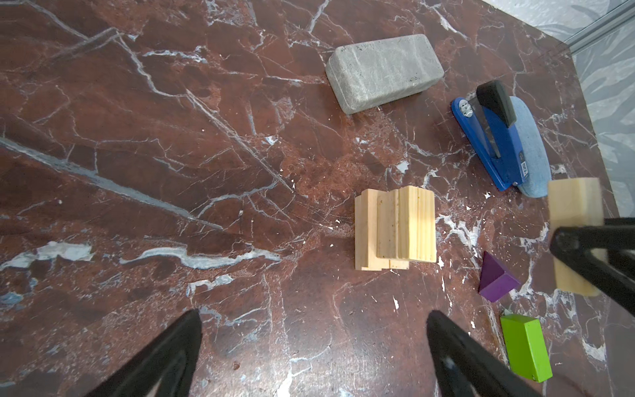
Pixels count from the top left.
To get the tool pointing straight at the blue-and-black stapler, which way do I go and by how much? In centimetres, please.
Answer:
Move 26.6 cm to the right and 1.5 cm up.
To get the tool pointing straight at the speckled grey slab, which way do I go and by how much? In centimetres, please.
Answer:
Move 8.5 cm to the right and 9.4 cm up.
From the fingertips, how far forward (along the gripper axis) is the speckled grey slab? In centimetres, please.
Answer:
I'd say 24.2 cm.
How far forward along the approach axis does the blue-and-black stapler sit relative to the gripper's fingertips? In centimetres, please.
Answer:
26.4 cm from the fingertips.
